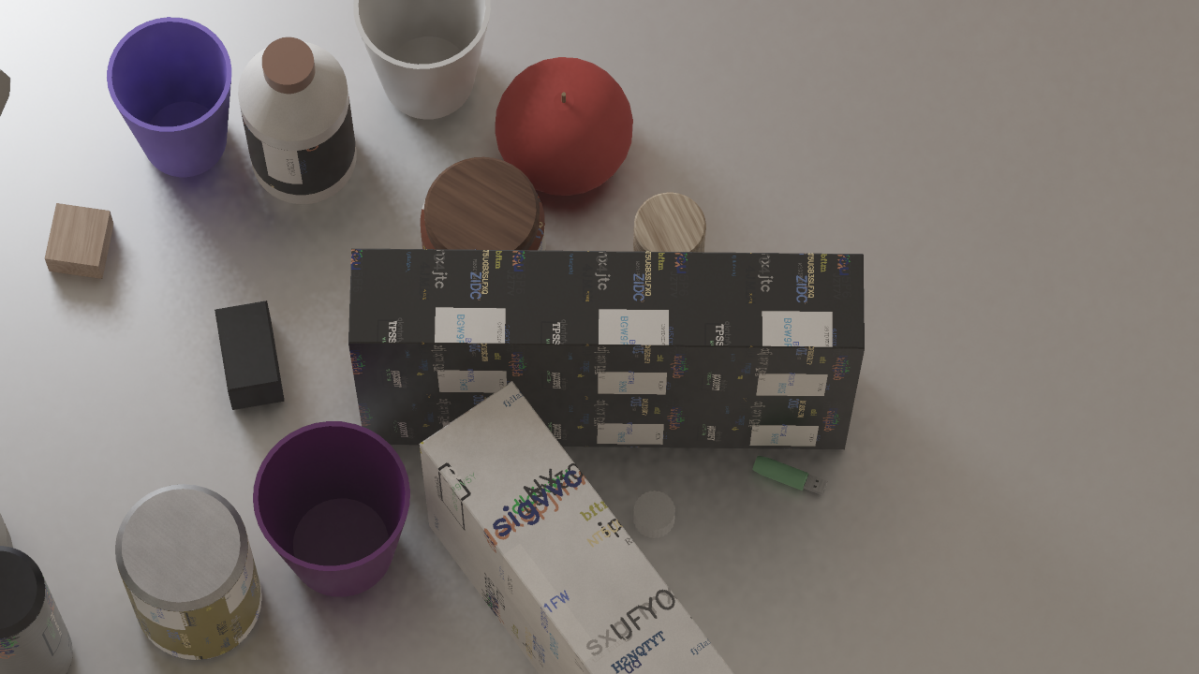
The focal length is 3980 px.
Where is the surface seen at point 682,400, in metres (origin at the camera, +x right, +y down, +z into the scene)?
(0.047, 0.036, 2.266)

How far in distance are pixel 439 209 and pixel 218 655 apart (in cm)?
28.8

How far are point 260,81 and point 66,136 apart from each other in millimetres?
175

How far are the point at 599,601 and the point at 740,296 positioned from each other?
0.19 meters

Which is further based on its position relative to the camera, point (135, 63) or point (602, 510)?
point (135, 63)

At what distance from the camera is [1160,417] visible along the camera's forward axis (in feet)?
7.73

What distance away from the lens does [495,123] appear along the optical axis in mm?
2369

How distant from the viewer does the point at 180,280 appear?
2382mm

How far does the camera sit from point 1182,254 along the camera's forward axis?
2391mm

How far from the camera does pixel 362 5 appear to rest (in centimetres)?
234.2

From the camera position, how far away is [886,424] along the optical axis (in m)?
2.35

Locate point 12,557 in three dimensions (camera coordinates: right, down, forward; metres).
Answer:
(-0.322, 0.121, 2.183)

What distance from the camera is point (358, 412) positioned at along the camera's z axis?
2354 mm

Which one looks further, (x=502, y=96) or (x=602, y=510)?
(x=502, y=96)

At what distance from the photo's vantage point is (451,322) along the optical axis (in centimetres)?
218.5

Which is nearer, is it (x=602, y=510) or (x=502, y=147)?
(x=602, y=510)

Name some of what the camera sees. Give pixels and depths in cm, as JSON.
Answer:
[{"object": "bottle", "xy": [298, 121], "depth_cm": 230.0}, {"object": "cup", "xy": [424, 51], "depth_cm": 243.0}]

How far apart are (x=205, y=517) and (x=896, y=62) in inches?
20.84
